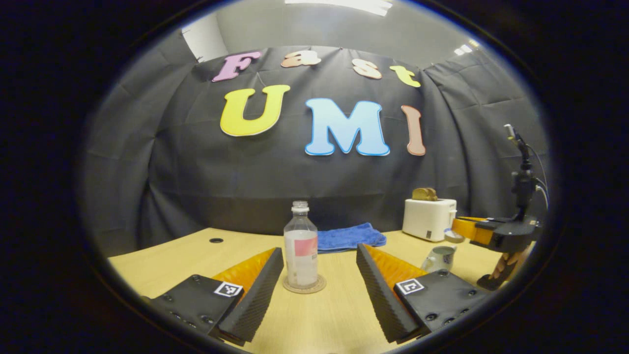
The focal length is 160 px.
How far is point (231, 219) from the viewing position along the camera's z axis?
656 millimetres

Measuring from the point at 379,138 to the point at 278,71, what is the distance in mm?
743

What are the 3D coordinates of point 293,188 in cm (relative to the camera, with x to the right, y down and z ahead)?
(-8.9, 3.9, 65.7)

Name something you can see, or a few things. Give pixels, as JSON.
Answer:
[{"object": "uncapped water bottle", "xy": [301, 250]}, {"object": "teapot", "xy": [439, 257]}]

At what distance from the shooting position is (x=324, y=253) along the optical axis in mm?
482

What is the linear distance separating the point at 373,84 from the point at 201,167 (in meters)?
1.08

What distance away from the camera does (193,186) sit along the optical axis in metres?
0.65

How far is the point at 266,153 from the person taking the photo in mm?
669

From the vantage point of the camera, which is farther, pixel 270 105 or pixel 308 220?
pixel 270 105

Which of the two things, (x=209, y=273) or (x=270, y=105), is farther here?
(x=270, y=105)

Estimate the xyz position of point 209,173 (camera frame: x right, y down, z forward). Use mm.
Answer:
(-523, -37, 656)

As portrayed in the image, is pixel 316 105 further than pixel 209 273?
Yes

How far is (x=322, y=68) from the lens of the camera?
718mm

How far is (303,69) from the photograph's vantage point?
2.352 feet

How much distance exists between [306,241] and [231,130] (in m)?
0.70

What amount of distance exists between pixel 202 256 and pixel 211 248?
0.09 meters

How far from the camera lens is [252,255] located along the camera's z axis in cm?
43.1

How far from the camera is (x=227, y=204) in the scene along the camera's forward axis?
65.5cm
